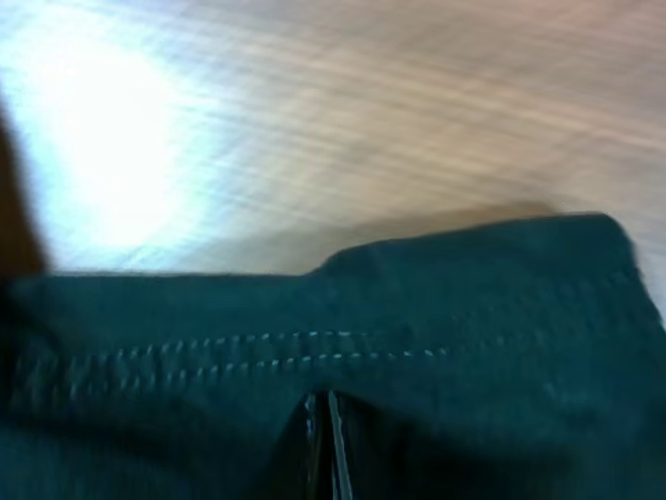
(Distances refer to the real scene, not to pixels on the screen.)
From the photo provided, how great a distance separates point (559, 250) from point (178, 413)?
9.1 cm

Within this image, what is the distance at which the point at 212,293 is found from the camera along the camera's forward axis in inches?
4.05

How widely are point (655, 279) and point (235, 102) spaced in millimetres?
97

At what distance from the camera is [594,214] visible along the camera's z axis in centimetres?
9.2

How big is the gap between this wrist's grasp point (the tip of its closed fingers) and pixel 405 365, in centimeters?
1.8

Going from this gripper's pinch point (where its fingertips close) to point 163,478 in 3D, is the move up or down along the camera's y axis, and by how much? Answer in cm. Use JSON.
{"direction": "down", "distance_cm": 1.9}

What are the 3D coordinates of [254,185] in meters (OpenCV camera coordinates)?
(-0.017, -0.014, 0.101)

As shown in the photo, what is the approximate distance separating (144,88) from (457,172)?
7.3 centimetres

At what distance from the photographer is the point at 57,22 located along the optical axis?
105mm

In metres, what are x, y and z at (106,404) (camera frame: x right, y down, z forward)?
(-0.053, 0.036, 0.104)

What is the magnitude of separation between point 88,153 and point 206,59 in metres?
0.04

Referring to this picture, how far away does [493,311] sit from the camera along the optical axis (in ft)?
0.31

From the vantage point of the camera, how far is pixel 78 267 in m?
0.11

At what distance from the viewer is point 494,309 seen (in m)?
0.10

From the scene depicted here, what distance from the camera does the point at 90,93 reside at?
0.343 ft

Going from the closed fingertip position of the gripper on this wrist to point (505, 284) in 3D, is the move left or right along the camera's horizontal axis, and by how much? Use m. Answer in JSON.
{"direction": "right", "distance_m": 0.036}

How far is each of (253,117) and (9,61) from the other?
0.06m

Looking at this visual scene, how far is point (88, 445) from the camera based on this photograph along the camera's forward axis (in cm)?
10.5

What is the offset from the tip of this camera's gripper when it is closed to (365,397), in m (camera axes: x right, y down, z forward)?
(0.006, -0.002, 0.003)

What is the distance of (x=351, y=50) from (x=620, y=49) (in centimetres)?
5.5

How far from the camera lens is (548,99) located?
92 mm

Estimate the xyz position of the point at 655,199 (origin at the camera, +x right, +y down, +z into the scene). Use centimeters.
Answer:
(6.6, -1.0, 9.1)
